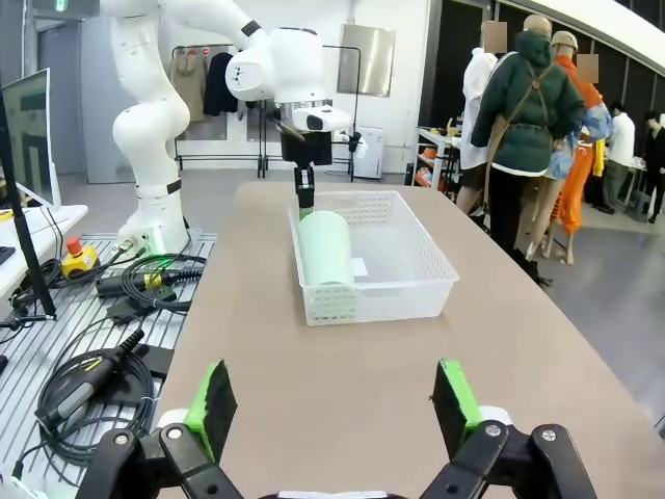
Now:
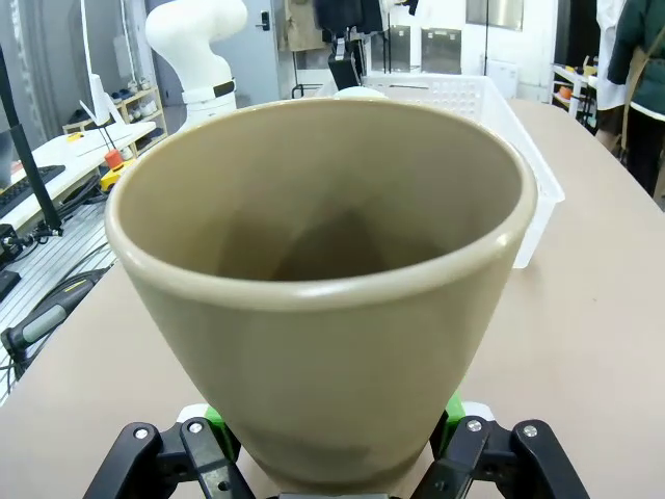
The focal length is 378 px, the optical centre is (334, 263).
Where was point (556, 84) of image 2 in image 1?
[420, 146]
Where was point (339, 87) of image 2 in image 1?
[300, 205]
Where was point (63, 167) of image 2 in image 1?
[13, 250]
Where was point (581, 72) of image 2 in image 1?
[444, 133]
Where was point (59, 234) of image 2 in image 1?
[52, 318]
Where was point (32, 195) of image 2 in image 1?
out of view
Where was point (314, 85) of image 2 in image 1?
[192, 156]
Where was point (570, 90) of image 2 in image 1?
[435, 151]
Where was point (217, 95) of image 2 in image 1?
[169, 192]
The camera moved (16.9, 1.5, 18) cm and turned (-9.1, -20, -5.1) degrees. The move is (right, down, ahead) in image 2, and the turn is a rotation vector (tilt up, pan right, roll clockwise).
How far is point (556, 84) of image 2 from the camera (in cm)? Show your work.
Same point in image 1: (420, 146)
Lens distortion: too large to triangulate
Estimated depth ≈ 257.3 cm
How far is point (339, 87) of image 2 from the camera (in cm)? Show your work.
Same point in image 1: (300, 205)
Lens distortion: too large to triangulate
Estimated depth ≈ 41.4 cm
